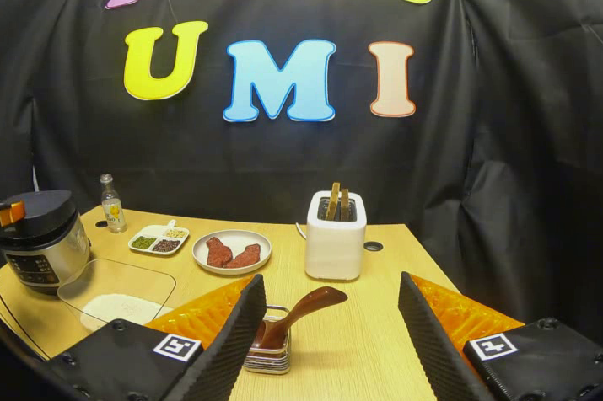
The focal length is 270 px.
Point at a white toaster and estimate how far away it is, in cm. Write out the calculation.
Location: (335, 246)
Opposite edges: (306, 229), (364, 234)
Apparent size = √((364 - 306)² + (234 - 229)²) = 58 px
Real size ≈ 11.2 cm
Depth = focal length · real size / apparent size = 270 · 11.2 / 58 = 52.1 cm
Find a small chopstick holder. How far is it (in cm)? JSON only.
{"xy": [268, 356], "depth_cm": 23.5}
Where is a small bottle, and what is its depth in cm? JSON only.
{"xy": [109, 203], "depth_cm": 57.8}
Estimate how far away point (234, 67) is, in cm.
78.7
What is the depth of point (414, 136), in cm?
90.9
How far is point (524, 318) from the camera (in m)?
0.484
